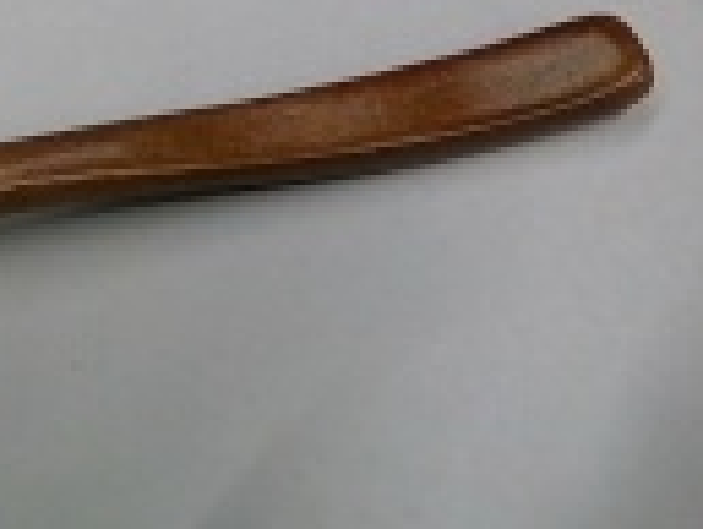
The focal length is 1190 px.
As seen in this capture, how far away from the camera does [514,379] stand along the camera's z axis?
0.494 feet

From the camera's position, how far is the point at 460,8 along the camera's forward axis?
0.18 metres

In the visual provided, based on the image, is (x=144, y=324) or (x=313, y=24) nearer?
(x=144, y=324)

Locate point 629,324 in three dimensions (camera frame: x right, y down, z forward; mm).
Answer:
(36, 8, 156)

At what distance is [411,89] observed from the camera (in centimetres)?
16.5

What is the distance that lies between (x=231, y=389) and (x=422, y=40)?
63 millimetres

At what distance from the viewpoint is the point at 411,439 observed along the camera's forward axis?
0.15 meters

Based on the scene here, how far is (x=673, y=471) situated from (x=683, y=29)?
7.4cm

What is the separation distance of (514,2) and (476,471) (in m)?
0.08

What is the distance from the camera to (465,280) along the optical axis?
158 millimetres

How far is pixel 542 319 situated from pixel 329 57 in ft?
0.17

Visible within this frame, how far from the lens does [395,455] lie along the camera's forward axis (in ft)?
0.47

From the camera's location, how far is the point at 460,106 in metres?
0.17

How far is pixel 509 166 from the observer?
0.17 metres

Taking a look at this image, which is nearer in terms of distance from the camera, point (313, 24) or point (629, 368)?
point (629, 368)

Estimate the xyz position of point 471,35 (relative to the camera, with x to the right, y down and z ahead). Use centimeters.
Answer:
(1.9, -3.5, 18.0)

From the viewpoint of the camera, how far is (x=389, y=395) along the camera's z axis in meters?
0.15

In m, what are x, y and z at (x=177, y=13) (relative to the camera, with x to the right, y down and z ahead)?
(-0.026, -0.038, 0.177)

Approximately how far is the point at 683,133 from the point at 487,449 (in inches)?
2.34
